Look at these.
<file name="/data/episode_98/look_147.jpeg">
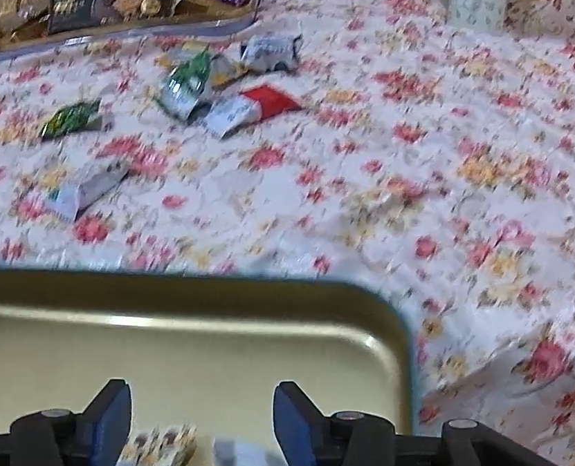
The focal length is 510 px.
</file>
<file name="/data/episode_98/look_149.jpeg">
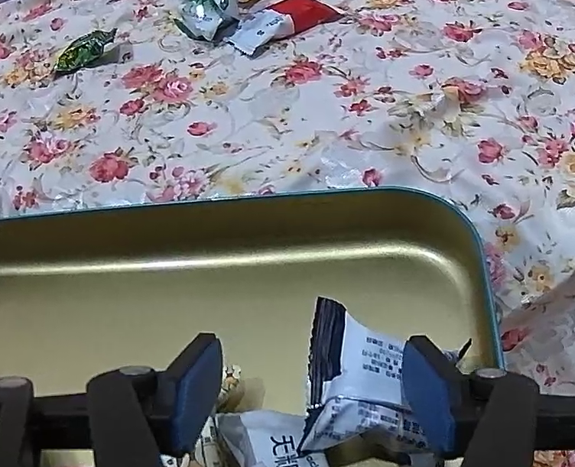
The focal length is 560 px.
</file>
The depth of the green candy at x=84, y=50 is 14.6 in.
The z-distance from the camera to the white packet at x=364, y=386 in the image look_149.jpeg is 6.6 in.
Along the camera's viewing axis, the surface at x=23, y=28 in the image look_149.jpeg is 17.0 in out.
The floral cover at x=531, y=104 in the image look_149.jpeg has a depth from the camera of 11.1 in.
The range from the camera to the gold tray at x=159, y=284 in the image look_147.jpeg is 10.2 in.
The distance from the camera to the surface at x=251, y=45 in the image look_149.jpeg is 13.7 in.
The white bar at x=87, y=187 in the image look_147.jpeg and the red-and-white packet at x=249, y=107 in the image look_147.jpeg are 5.2 in apart.
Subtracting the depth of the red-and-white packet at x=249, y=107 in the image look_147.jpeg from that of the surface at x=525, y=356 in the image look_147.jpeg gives -5.2 in.
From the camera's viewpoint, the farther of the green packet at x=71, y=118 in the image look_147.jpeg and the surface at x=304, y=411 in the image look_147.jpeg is the green packet at x=71, y=118 in the image look_147.jpeg.
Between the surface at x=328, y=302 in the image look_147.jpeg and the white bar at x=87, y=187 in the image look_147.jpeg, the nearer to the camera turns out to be the surface at x=328, y=302 in the image look_147.jpeg.
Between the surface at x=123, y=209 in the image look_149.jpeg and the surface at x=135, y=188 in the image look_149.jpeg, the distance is 1.0 in.
